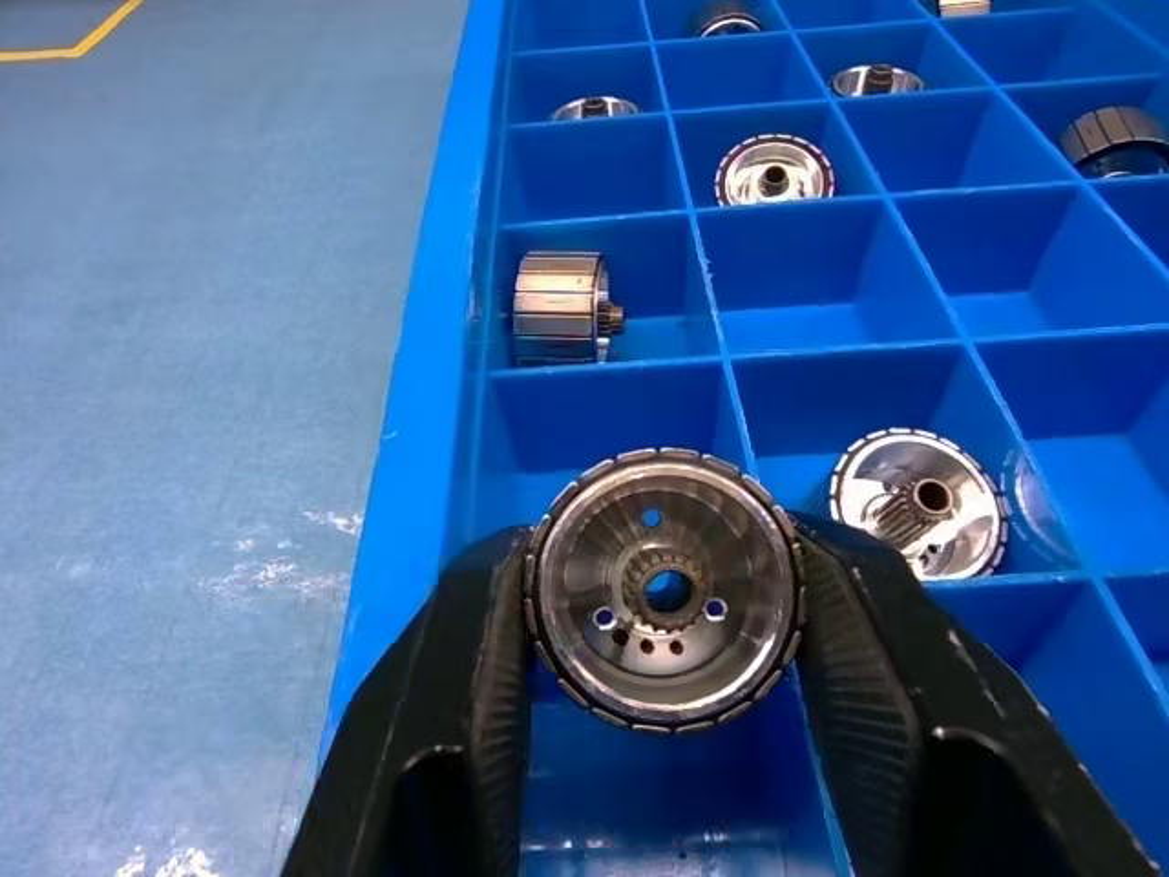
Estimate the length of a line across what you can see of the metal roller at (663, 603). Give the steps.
Actual span ≈ 3.8 cm
Edge pixels: (663, 450), (663, 731)
Span in pixels = 731 − 450 = 281 px
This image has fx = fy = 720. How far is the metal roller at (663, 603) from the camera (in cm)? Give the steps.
Distance from the camera = focal length × actual span ÷ span in pixels = 720 × 3.8 ÷ 281 = 9.7 cm
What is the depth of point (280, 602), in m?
0.17
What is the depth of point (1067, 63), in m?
0.25
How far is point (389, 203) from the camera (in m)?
0.28
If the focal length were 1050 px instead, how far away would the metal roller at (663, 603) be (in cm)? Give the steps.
Distance from the camera = focal length × actual span ÷ span in pixels = 1050 × 3.8 ÷ 281 = 14.2 cm
